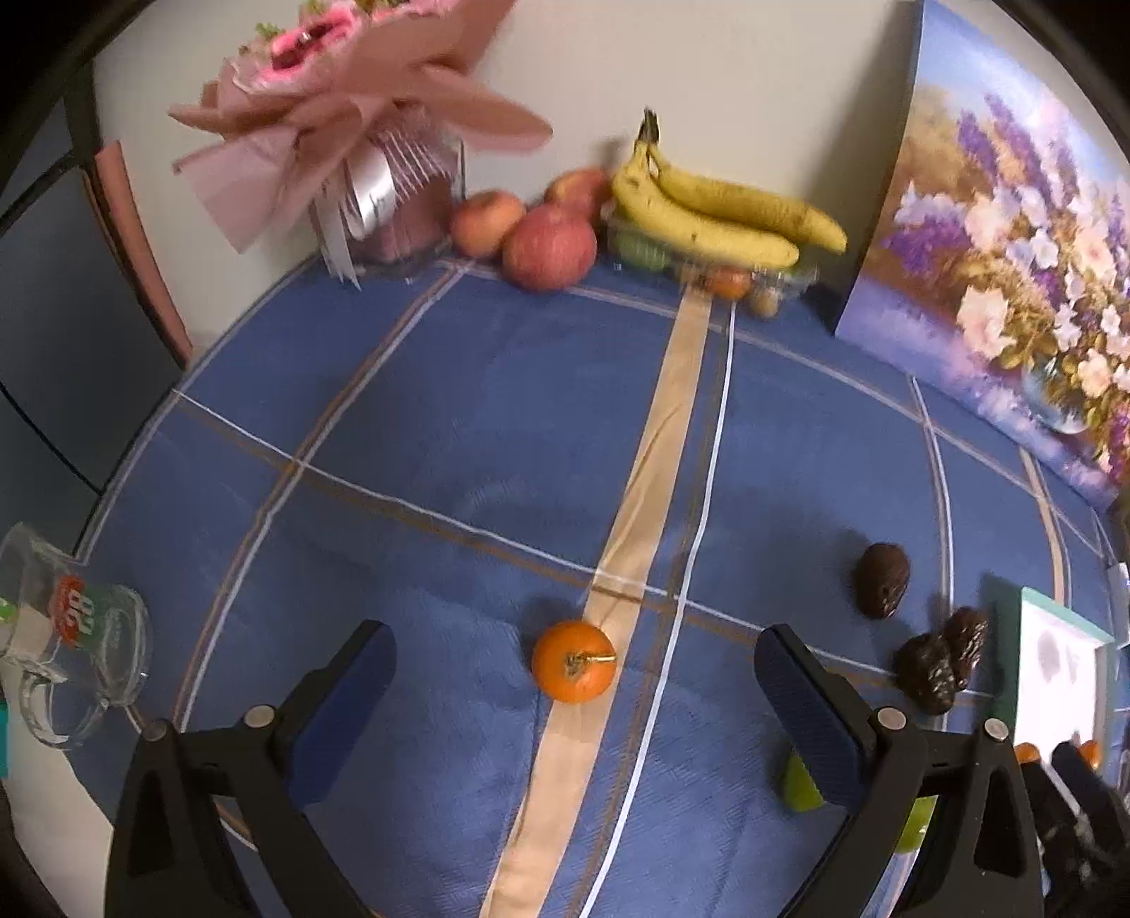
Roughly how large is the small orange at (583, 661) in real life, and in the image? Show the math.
Actual size ≈ 3.4 cm
Endpoints: (532, 661), (616, 661)
Apparent size = 616 - 532 = 84 px
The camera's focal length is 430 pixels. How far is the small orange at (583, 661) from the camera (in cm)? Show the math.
Depth = focal length × actual size / apparent size = 430 × 3.4 / 84 = 17.4 cm
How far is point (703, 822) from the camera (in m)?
0.151
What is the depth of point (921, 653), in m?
0.168
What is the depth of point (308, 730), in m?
0.060
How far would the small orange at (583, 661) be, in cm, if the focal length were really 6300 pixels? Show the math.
Depth = focal length × actual size / apparent size = 6300 × 3.4 / 84 = 255.0 cm
